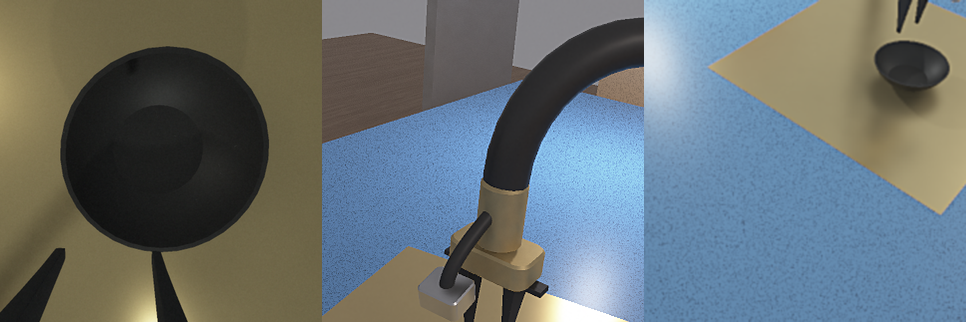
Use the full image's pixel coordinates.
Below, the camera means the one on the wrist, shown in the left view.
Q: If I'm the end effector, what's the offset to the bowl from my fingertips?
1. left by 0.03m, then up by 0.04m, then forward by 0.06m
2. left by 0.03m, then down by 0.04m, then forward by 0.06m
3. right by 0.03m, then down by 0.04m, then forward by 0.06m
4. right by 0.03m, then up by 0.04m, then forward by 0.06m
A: 4.
